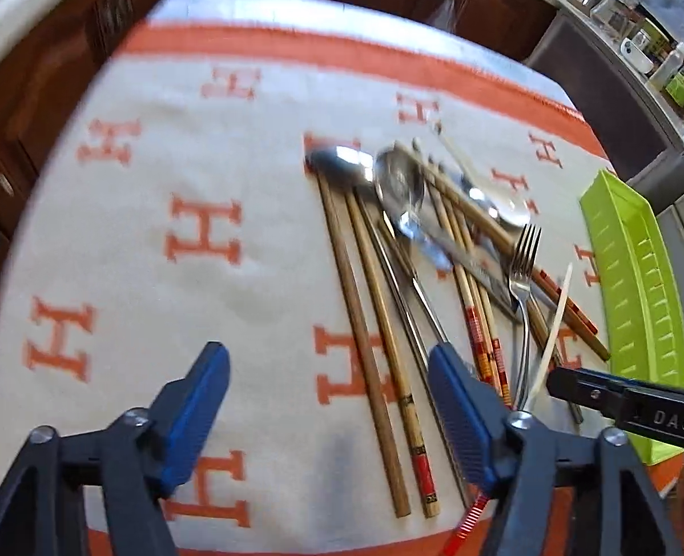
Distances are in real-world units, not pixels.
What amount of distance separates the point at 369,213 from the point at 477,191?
0.318 feet

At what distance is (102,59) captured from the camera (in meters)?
0.364

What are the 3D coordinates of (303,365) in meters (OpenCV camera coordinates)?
(-0.020, 0.047, 0.184)

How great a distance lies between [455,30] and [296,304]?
106.0 centimetres

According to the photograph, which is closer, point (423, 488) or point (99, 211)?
point (423, 488)

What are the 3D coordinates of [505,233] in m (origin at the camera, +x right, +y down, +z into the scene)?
(0.123, -0.032, 0.242)

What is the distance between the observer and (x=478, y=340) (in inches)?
8.15

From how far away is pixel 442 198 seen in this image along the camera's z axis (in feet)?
0.811

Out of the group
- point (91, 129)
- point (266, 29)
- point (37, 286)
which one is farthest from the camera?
point (266, 29)

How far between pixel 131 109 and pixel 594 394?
0.389 metres

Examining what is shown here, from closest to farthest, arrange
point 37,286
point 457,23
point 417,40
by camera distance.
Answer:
point 37,286
point 417,40
point 457,23

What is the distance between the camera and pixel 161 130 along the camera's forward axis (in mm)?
226

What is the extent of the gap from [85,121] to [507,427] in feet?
1.109

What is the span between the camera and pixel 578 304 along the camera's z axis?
9.42 inches

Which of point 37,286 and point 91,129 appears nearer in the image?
point 37,286

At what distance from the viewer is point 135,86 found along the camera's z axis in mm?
240

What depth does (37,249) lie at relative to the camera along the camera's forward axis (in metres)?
0.171

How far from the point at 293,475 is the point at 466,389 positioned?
0.115 meters

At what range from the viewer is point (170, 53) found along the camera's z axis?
0.869ft

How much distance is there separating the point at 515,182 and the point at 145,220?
0.292 metres

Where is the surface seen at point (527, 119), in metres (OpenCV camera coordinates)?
(0.212, -0.174, 0.325)

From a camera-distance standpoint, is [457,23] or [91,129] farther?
[457,23]

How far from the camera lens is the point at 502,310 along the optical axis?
0.723ft
